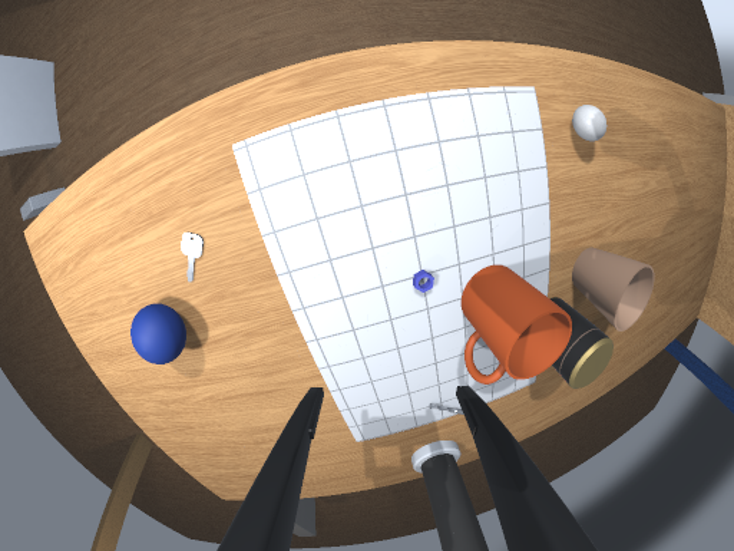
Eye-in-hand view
What is the distance between the camera and the key located at (191, 250)? (in meters) Roughly is fine.
0.25 m
What's the spatial distance between the cup located at (611, 283) and point (181, 290)? (in meters) Roughly is fine.
0.49 m
From the camera's point of view, is the cup located at (611, 283) or point (551, 276) farther away?
point (551, 276)
Estimate the camera's range to the ball located at (158, 333). (in meters) Roughly is fine.
0.22 m
